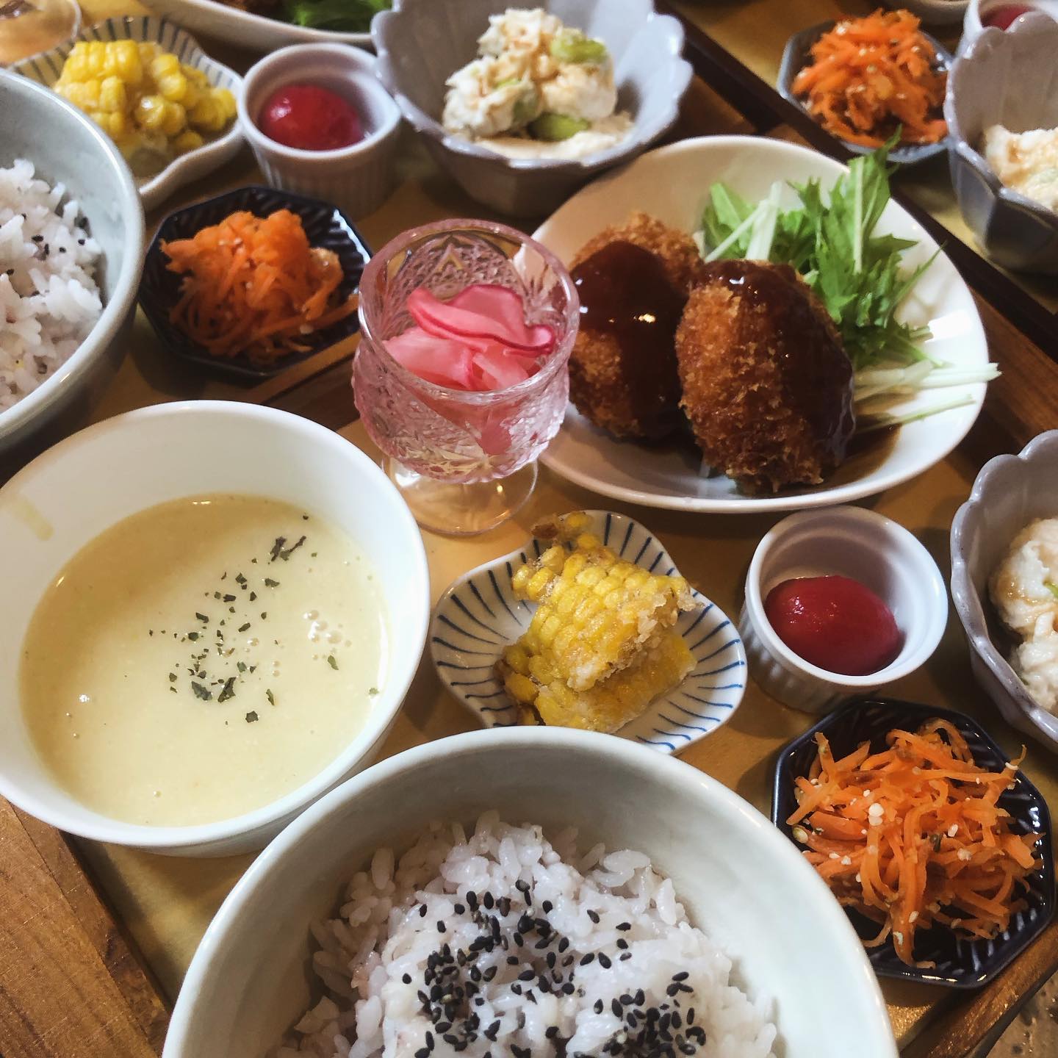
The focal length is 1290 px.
Given the black square dish at pixel (258, 204) and the pink cut glass cup, the farther one from the lens is the black square dish.
Along the camera's viewing axis, the scalloped white bowl at pixel (508, 617) is 394 millimetres out.
Seen from the camera, the spot at pixel (915, 734) lies at a depth of 383 millimetres.
The depth of the small white dish at pixel (682, 209) is 482 millimetres.
